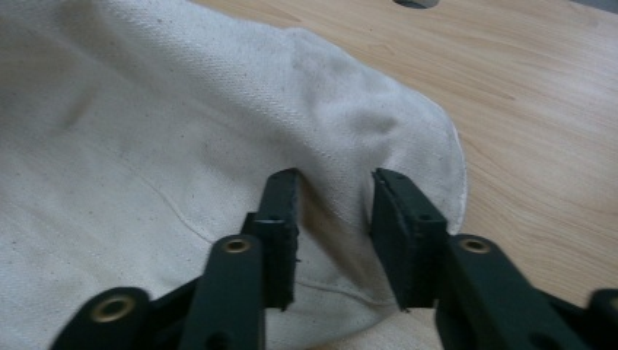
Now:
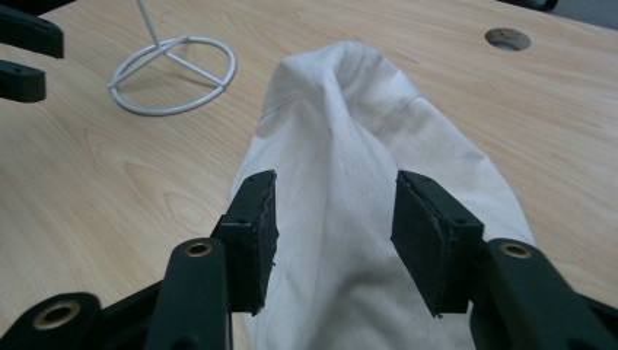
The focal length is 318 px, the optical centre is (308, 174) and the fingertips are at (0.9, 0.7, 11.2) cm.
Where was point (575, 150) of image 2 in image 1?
[482, 129]
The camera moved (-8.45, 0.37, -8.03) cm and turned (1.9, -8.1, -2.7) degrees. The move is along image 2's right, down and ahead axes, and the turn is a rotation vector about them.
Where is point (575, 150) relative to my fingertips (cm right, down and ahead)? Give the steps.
Match in image 1: (482, 129)
Lens distortion: small
With the camera's turn undone = (482, 129) rotated by (-1.9, 8.1, 2.7) degrees = (547, 146)
Shift in x = 547 − 575 = -28 px
Pixels from centre = 547 − 308 = 239 px
Depth = (focal length × move right − pixels from centre × move ahead) / shift = (318 × (-8.45) − 239 × (-8.03)) / (-28) = (-2687.1 − (-1919.17)) / (-28) = -767.93 / (-28) = 27.4 cm
Right of the camera ≈ 23.2 cm
Down from the camera ≈ -2.1 cm
Offset = (right, down, depth) − fingertips = (23.2, -2.1, 27.4) − (0.9, 0.7, 11.2) = (22.3, -2.8, 16.2) cm
Would the fingertips close on that exact spot? no
